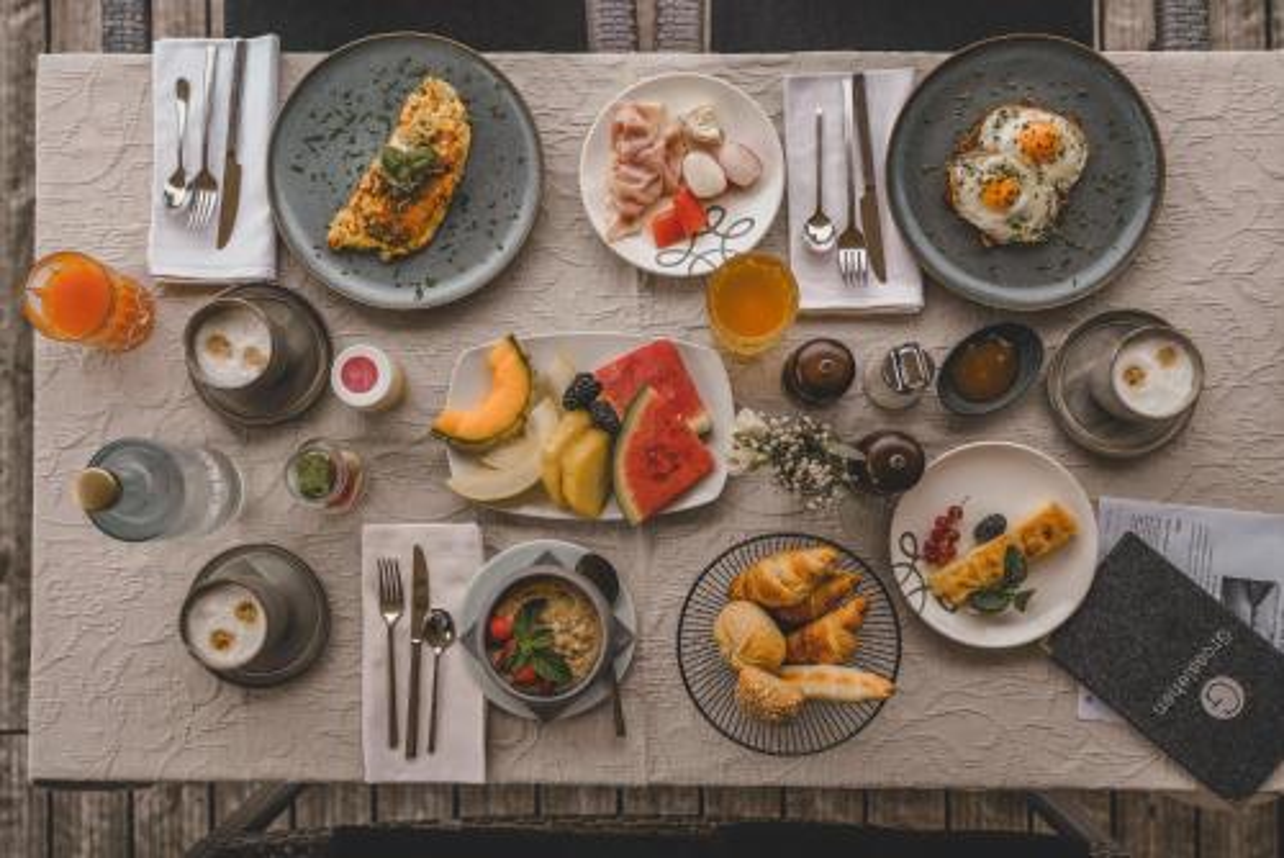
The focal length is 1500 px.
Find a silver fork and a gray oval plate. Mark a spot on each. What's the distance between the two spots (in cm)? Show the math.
Silver fork: at (851, 235), depth ≈ 155.5 cm
Gray oval plate: at (1090, 204), depth ≈ 155.1 cm
Difference in the image plane ≈ 24.9 cm
Depth difference = 155.5 - 155.1 = 0.4 cm
Total distance = sqrt(difference in the image plane^2 + depth difference^2) = sqrt(24.9^2 + 0.4^2) = 24.9 cm
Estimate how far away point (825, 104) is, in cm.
156.6
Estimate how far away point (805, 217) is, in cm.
156.2
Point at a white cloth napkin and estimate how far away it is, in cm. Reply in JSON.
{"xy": [455, 676], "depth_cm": 153.0}
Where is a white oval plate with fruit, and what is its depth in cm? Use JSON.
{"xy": [589, 425], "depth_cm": 150.7}
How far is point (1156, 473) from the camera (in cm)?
155.1
